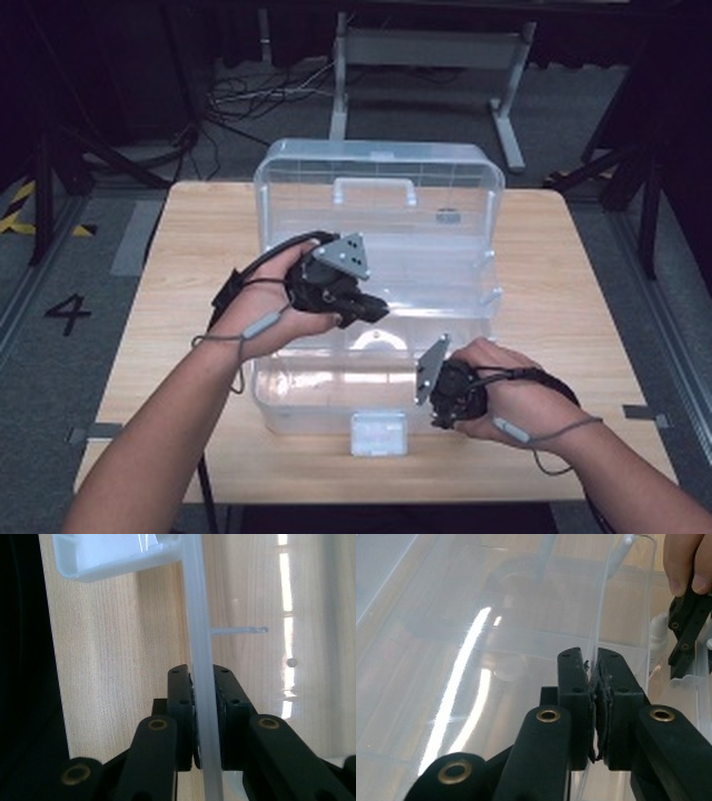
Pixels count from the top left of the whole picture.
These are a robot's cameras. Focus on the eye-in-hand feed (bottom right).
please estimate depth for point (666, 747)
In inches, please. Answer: It's about 2.4in away.
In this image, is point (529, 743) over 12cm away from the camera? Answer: No.
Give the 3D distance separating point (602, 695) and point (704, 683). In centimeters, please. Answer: My estimate is 14.2cm.
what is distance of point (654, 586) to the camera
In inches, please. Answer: Approximately 13.9in.
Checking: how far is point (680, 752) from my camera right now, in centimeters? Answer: The depth is 5.8cm.
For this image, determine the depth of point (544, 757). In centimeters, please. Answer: The depth is 6.2cm.
